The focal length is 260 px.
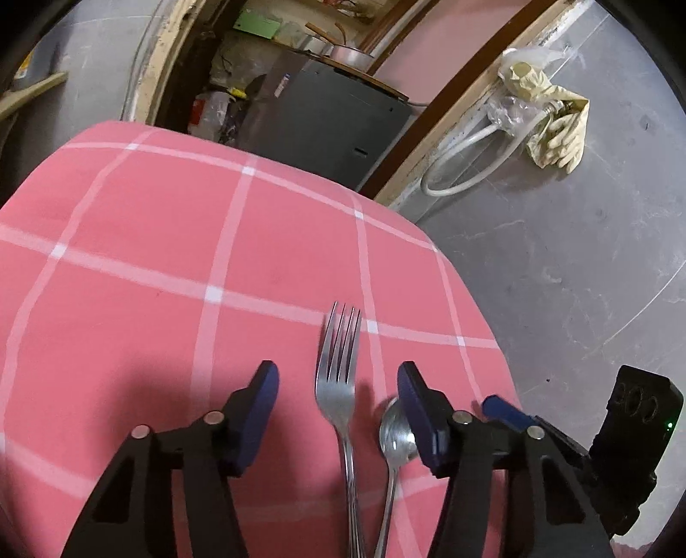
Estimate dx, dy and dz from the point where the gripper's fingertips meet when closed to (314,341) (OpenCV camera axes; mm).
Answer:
(-13, -11, 15)

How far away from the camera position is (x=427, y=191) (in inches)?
24.21

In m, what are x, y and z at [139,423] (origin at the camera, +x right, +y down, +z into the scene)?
(-0.080, 0.050, 0.075)

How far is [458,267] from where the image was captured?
67.4cm

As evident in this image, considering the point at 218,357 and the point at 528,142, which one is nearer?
the point at 218,357

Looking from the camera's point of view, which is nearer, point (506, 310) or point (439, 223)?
point (506, 310)

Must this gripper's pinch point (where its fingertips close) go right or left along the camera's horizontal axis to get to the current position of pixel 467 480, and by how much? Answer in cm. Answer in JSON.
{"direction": "right", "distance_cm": 3.4}

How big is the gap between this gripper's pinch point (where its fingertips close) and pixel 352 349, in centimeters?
2.3

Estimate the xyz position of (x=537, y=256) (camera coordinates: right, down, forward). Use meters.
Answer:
(0.465, -0.100, 0.486)

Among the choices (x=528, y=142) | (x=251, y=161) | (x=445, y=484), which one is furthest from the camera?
(x=528, y=142)

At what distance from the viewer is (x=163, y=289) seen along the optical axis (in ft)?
0.364

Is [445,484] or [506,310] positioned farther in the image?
[506,310]

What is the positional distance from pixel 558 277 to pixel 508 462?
22.97 inches

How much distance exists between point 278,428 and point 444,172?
0.754 meters

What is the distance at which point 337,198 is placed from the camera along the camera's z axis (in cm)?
22.3

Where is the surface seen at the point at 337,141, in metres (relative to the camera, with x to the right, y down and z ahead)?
(-0.006, -0.605, 0.889)

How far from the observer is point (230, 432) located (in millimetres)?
70

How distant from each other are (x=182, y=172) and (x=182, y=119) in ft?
4.076

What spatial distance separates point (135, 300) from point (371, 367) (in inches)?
5.38

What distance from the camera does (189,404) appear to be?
0.093 m

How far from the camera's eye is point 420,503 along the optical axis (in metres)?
0.113

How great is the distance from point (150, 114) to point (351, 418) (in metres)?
0.655

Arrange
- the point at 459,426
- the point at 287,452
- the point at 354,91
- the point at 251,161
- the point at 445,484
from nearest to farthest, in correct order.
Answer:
the point at 459,426 → the point at 287,452 → the point at 445,484 → the point at 251,161 → the point at 354,91

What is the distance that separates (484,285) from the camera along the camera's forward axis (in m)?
0.603

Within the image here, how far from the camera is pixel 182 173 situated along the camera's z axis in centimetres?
14.5

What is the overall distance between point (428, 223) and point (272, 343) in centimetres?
75.6

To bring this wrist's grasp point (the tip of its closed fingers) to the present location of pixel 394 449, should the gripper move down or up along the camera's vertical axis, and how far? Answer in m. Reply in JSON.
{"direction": "down", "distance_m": 0.048}
